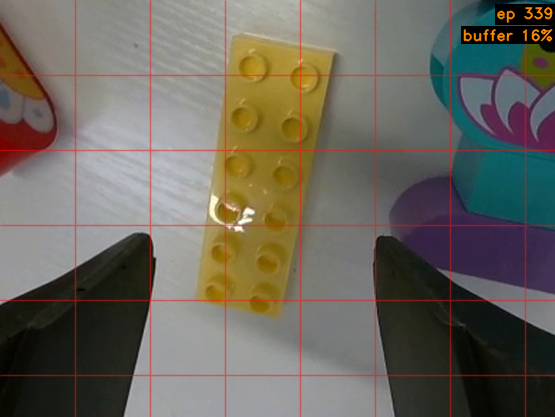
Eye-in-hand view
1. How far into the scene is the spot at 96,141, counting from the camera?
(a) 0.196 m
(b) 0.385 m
a
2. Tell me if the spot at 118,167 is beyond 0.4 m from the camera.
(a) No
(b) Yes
a
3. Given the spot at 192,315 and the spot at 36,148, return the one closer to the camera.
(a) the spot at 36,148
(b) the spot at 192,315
a
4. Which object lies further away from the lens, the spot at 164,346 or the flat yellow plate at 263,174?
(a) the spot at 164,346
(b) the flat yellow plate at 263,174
a
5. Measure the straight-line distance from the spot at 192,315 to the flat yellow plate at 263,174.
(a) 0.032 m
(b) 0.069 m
b
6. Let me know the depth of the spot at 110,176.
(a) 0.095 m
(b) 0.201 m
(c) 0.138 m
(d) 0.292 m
b
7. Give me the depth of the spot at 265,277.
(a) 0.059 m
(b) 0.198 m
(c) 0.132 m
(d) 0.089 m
b
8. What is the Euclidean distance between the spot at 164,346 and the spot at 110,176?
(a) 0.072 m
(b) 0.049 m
a
